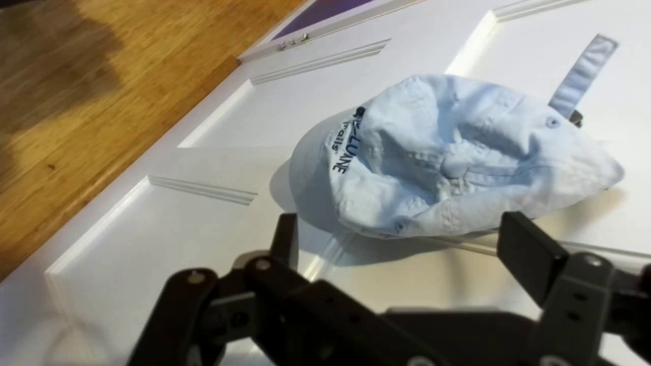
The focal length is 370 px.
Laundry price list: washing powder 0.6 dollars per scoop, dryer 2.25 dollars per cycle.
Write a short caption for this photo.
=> A pale blue cap lies on a white panelled surface in front of a dark gripper.
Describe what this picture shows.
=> A crumpled light blue cap with dark lettering rests on a white panelled surface, with black gripper fingers at the bottom and a wooden surface at the upper left.
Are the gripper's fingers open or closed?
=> Open
How long is the pale cap at pixel <447, 157>, as best you can tell (inches)?
=> Approx. 7.5 inches
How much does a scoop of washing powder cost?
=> 0.6 dollars
